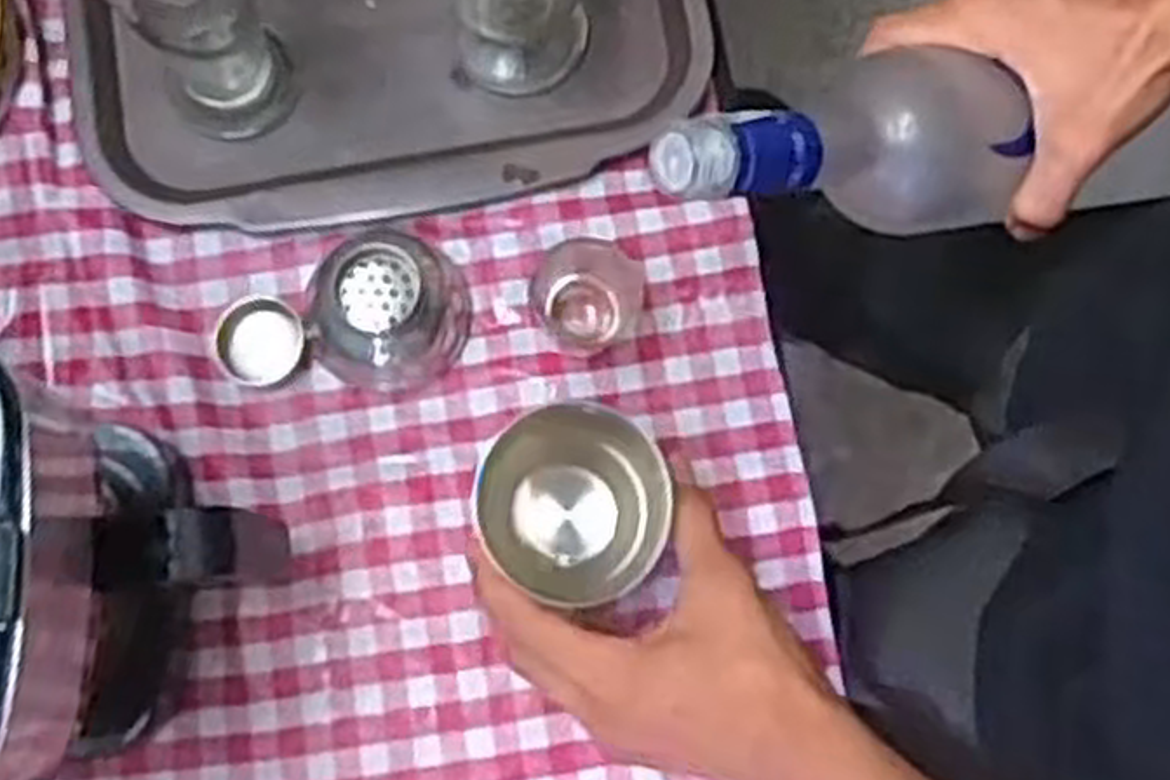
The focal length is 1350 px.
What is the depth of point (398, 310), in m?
0.581
